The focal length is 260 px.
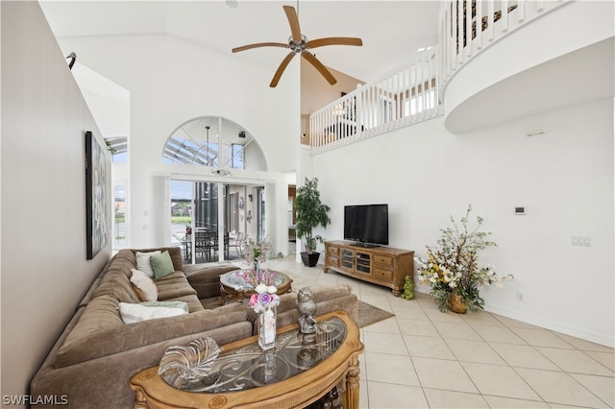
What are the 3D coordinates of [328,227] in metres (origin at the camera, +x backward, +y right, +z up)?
(-6.51, 0.52, -0.57)

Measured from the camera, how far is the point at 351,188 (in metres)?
5.82

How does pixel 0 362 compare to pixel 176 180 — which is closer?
pixel 0 362

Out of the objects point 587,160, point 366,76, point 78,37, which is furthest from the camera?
point 366,76

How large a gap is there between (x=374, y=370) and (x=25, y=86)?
3.01 metres

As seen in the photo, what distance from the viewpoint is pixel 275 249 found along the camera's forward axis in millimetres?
7398

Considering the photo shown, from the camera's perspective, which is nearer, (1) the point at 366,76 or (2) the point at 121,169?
(2) the point at 121,169

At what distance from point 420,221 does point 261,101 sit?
534 centimetres

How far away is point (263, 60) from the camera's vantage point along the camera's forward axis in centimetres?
695

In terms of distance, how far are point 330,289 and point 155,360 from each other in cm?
127

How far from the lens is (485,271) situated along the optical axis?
11.2 feet

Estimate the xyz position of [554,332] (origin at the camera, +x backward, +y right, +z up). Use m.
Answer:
(-2.95, 2.85, -1.48)

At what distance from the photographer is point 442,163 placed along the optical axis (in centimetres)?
413

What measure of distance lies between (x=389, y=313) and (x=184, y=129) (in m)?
5.87

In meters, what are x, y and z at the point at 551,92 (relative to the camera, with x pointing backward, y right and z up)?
(-2.50, 2.37, 1.09)

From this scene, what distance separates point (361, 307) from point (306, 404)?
2.68m

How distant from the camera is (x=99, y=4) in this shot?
4.31 m

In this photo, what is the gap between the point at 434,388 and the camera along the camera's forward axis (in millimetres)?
2072

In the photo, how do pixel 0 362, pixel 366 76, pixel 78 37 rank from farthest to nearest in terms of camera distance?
pixel 366 76, pixel 78 37, pixel 0 362

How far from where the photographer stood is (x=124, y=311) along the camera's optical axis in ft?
5.55

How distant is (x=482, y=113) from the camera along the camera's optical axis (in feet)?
10.0

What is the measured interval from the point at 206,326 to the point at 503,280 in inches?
148

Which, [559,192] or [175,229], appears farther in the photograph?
[175,229]
